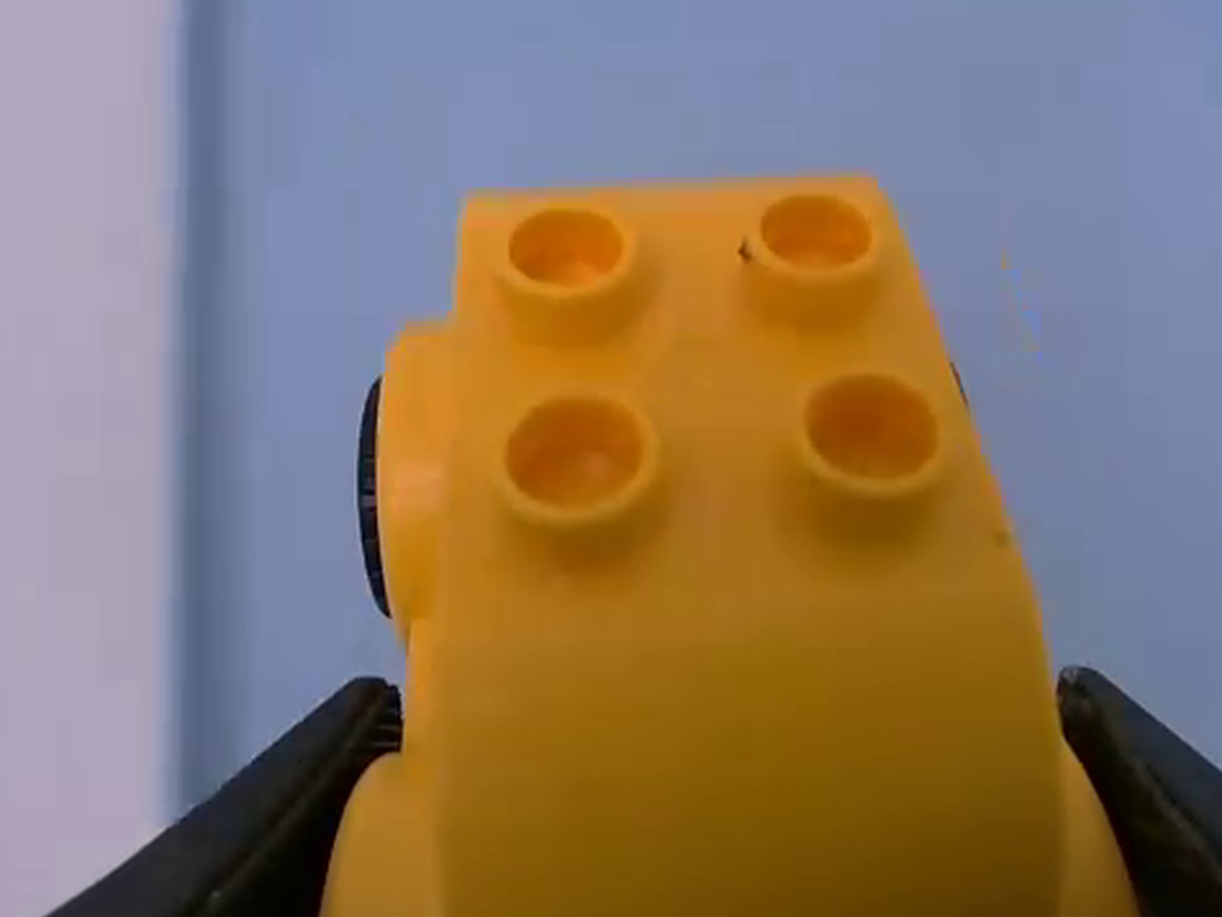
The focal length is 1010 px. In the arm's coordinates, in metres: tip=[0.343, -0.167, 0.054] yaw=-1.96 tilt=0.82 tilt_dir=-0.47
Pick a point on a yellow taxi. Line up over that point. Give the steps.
Yellow taxi: pixel (743, 687)
Where the gripper would land: (724, 733)
Offset right in the image ~ -0.001 m
Offset up in the image ~ 0.003 m
Image right, in the arm's axes = (cos(yaw), sin(yaw)) = (cos(-1.96), sin(-1.96)) = (-0.379, -0.925)
Image up, in the arm's axes = (-sin(yaw), cos(yaw)) = (0.925, -0.379)
Move = offset right * image right + offset up * image up = -0.001 * (-0.379, -0.925) + 0.003 * (0.925, -0.379) = (0.003, 0.000) m
New position = tip + move = (0.343, -0.167) + (0.003, 0.000) = (0.346, -0.167) m
Length of the move = sqrt(0.003**2 + 0.000**2) = 0.003 m
Lined up before moving (within 0.02 m)? 0.003 < 0.02, so yes
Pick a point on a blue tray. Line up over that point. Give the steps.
Blue tray: pixel (1174, 196)
Where the gripper would land: (724, 733)
Offset right in the image ~ 0.110 m
Offset up in the image ~ 0.113 m
Image right, in the arm's axes = (cos(yaw), sin(yaw)) = (cos(-1.96), sin(-1.96)) = (-0.379, -0.925)
Image up, in the arm's axes = (-sin(yaw), cos(yaw)) = (0.925, -0.379)
Move = offset right * image right + offset up * image up = 0.110 * (-0.379, -0.925) + 0.113 * (0.925, -0.379) = (0.063, -0.145) m
New position = tip + move = (0.343, -0.167) + (0.063, -0.145) = (0.406, -0.312) m
Length of the move = sqrt(0.063**2 + (-0.145)**2) = 0.158 m
Lined up before moving (within 0.02 m)? 0.158 >= 0.02, so no
